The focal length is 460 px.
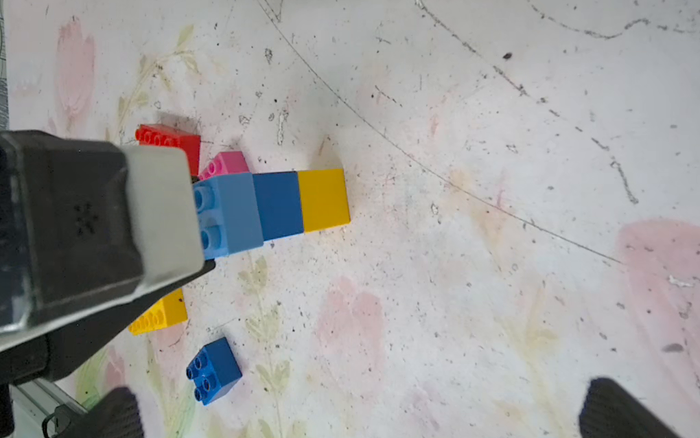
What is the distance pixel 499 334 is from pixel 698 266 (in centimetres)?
8.8

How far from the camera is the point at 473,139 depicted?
223 millimetres

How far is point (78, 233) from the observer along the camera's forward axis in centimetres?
8.7

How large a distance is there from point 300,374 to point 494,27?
239 mm

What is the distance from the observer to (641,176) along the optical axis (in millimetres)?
182

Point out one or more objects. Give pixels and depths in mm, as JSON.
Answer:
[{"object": "dark blue brick", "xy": [281, 206], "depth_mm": 233}]

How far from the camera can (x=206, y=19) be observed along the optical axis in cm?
34.7

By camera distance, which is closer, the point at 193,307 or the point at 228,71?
the point at 228,71

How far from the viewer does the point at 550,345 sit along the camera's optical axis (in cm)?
21.7

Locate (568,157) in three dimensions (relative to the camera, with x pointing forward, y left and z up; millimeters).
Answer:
(198, -95, 26)

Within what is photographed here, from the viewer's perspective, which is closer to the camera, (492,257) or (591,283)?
(591,283)

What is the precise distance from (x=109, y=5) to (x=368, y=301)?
0.39 metres

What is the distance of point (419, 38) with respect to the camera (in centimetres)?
23.4

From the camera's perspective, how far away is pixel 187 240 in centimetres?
11.4

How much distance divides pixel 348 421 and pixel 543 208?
0.580 feet

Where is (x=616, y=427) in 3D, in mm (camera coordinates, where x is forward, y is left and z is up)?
(90, -49, -35)

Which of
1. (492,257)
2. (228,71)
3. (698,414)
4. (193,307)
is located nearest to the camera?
(698,414)

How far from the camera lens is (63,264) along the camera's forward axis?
84 mm
